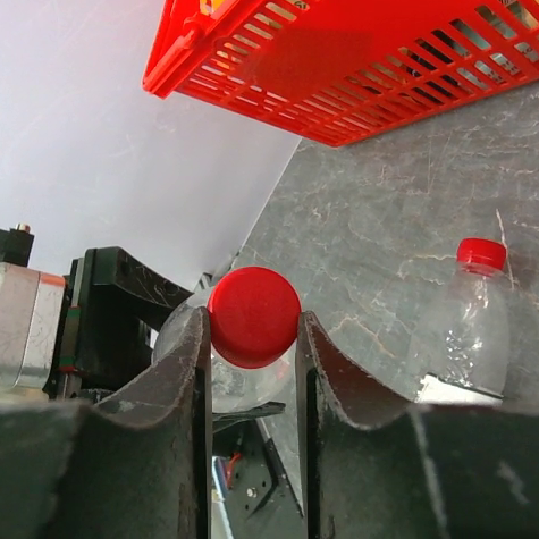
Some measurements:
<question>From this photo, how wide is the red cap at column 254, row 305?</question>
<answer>2.7 centimeters</answer>
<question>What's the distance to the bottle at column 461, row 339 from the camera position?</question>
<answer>29.0 centimeters</answer>
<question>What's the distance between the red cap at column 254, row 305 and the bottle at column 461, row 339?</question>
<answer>20.4 centimeters</answer>
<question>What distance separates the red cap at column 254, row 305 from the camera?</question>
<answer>13.8 centimeters</answer>
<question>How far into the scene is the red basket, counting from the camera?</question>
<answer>36.9 centimeters</answer>
